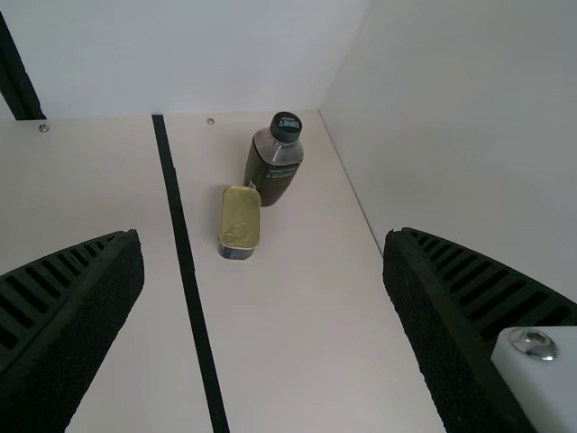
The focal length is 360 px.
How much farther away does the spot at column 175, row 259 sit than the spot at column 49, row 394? approx. 42.8 cm
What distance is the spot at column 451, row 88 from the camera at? approx. 43.4 cm
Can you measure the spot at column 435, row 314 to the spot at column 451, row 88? approx. 43.3 cm
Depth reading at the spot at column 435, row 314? approx. 7.7 cm
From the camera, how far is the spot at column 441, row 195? approx. 47.2 cm
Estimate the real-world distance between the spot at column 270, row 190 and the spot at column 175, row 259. approx. 16.9 cm
